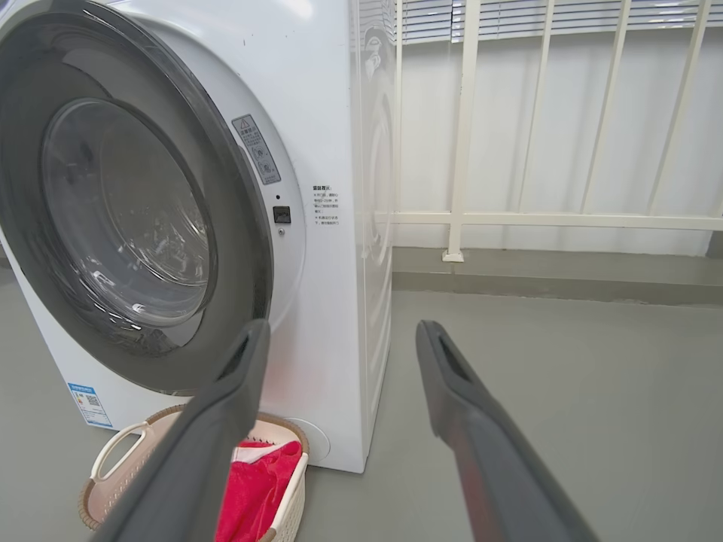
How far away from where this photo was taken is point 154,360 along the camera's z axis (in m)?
0.558

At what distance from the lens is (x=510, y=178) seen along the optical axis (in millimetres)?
1420

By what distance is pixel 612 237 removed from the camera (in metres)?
1.472

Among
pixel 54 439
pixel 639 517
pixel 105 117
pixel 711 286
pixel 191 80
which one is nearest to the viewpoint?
pixel 191 80

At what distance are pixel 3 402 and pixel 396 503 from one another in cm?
103.4

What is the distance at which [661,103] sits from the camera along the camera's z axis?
1.235 meters

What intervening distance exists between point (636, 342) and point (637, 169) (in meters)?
0.614

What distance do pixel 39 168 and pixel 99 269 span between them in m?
0.170

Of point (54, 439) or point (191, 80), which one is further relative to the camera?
point (54, 439)

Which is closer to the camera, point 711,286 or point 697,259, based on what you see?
point 711,286

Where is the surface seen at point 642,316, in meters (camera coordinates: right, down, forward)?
(0.865, 0.142, 1.183)

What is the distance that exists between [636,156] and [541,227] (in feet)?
1.185

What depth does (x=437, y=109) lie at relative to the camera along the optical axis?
1.381 metres

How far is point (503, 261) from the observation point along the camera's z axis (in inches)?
56.35

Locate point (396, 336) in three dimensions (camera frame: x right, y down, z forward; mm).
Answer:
(102, 197, 1108)

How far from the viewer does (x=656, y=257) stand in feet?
4.650

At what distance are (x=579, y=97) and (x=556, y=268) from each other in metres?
0.562

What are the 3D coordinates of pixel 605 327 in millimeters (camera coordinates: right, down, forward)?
(719, 171, 1132)

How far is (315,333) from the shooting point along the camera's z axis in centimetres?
53.0

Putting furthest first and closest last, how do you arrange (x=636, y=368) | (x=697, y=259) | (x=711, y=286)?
(x=697, y=259)
(x=711, y=286)
(x=636, y=368)

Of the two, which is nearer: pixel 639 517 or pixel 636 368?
pixel 639 517

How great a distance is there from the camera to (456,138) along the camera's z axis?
4.239 feet

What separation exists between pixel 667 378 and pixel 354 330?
86.5 cm
